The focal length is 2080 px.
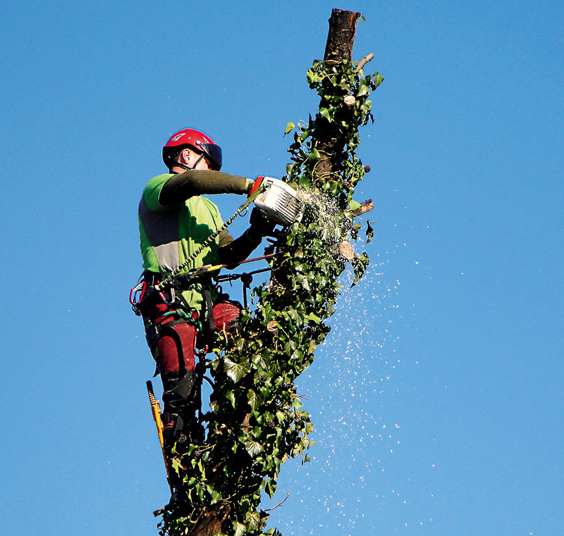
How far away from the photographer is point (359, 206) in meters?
17.7

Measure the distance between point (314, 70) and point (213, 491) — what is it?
12.2 ft

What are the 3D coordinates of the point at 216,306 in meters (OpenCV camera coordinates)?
(-0.58, 0.34, 18.64)

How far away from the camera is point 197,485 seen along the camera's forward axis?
1623cm

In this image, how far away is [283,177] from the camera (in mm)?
17500

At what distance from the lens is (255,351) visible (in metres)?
16.5

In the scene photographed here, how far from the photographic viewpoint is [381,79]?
17.5m

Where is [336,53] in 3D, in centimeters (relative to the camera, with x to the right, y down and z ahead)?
(46, -182, 1762)

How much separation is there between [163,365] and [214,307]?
102 cm

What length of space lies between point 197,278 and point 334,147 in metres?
1.79

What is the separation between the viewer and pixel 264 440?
16.2 m

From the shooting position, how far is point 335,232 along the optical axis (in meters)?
17.2

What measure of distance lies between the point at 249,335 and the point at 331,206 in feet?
4.46

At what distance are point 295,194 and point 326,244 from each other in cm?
49

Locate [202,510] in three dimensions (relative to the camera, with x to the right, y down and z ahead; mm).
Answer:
(-625, 1910, 16375)

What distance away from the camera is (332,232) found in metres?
17.1

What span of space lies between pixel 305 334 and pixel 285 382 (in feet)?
1.56

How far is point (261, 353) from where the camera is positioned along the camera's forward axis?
16.4 meters
